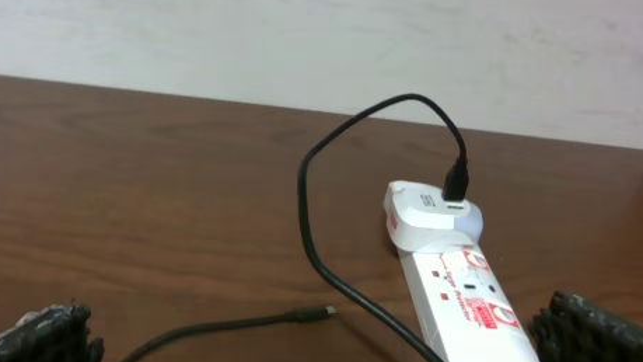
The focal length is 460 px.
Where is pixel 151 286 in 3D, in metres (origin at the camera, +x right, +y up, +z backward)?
(-0.119, -0.074, -0.315)

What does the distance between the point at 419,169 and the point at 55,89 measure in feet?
1.519

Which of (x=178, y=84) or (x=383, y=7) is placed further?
(x=178, y=84)

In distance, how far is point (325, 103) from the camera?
0.604 meters

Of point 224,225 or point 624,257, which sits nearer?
point 224,225

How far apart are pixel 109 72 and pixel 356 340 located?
470mm

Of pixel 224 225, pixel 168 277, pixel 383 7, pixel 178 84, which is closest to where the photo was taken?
pixel 168 277

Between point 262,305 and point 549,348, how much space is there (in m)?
0.250

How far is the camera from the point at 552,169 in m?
0.569

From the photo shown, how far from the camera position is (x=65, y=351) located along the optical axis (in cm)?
8.6

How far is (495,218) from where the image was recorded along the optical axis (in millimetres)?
456

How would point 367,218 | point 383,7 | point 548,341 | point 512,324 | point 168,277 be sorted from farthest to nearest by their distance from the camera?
point 383,7, point 367,218, point 168,277, point 512,324, point 548,341

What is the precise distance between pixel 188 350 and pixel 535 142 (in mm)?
539

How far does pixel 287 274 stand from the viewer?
0.345 m

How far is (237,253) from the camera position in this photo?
357mm

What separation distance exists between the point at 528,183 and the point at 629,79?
9.03 inches

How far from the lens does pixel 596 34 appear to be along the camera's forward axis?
1.881ft

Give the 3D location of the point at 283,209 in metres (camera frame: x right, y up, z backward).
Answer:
(-0.035, -0.026, -0.415)

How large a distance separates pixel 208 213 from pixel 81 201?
0.357 feet

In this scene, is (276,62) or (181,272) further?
(276,62)

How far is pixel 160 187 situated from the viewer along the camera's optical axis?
0.417m

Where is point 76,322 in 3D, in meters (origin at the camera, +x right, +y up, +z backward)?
(-0.050, -0.029, -0.091)

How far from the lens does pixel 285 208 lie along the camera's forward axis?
41.8cm
